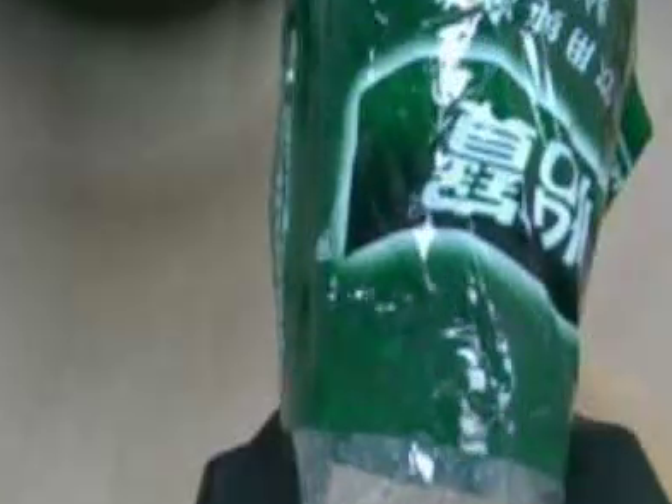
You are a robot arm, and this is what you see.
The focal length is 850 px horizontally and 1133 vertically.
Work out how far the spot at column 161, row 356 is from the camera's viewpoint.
54.4 cm.
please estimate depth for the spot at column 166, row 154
68.3 cm.
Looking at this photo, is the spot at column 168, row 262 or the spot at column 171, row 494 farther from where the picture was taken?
The spot at column 168, row 262.
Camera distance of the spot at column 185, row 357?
54.6 cm.
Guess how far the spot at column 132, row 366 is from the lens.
53.7 cm.
